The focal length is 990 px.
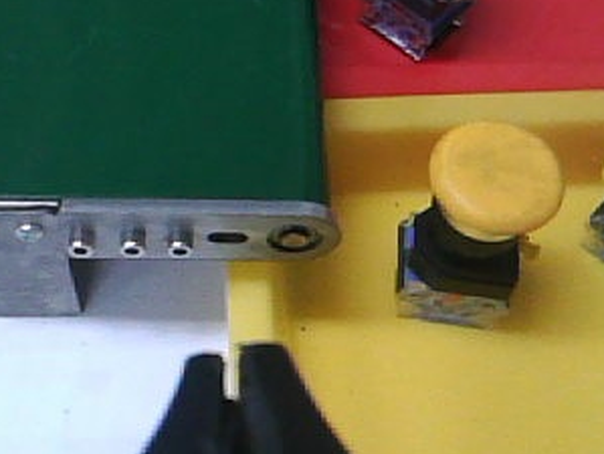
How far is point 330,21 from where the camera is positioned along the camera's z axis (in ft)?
1.346

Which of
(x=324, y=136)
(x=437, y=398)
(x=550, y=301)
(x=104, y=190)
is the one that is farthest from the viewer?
(x=550, y=301)

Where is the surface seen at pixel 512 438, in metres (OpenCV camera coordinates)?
(0.066, 0.067, 0.328)

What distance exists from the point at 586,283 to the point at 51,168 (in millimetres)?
190

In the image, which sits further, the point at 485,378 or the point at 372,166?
the point at 372,166

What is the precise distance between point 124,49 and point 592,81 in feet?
0.564

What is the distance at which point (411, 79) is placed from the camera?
363mm

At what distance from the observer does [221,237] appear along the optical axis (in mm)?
289

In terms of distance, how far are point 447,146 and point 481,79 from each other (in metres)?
0.085

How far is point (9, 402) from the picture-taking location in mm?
321

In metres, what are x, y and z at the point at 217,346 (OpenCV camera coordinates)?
(-0.029, 0.040, 0.337)

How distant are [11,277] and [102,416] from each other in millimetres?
54

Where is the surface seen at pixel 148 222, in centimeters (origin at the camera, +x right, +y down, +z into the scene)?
(-4.4, -0.1, 28.1)

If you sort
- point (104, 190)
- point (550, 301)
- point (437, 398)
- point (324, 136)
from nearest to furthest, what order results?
point (104, 190), point (324, 136), point (437, 398), point (550, 301)

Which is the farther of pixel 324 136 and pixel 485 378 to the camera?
pixel 485 378

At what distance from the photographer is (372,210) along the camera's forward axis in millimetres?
365

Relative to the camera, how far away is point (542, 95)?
0.361 meters

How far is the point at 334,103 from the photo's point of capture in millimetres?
352

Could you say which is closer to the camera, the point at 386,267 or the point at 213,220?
the point at 213,220

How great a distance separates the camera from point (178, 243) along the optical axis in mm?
287

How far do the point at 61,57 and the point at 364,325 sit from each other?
135 mm

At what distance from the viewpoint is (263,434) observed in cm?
9.3
